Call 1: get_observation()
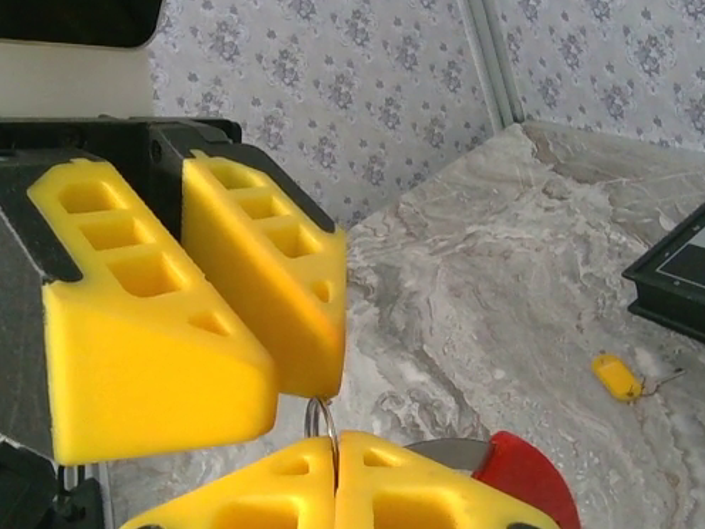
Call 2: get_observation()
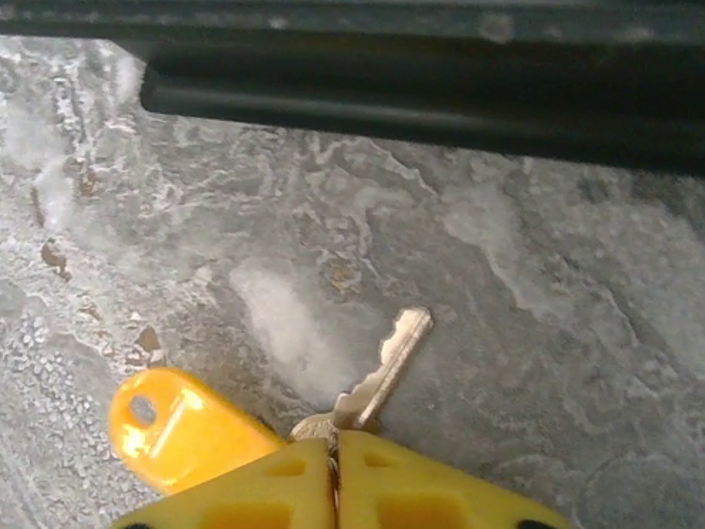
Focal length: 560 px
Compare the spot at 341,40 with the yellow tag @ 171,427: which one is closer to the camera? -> the spot at 341,40
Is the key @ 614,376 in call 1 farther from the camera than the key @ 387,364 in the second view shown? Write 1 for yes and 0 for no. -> 1
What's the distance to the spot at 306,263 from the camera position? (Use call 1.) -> ~11.4 cm
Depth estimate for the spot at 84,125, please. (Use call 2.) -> ~12.7 cm
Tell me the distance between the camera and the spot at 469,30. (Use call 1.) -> ~82.1 cm
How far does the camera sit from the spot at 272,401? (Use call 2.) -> ~10.6 cm
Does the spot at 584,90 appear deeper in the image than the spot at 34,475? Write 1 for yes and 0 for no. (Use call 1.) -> 1
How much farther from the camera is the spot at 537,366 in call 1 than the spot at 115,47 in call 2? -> 35.4 cm
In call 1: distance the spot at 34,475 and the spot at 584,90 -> ~75.9 cm
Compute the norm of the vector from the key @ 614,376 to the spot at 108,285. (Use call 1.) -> ~43.4 cm
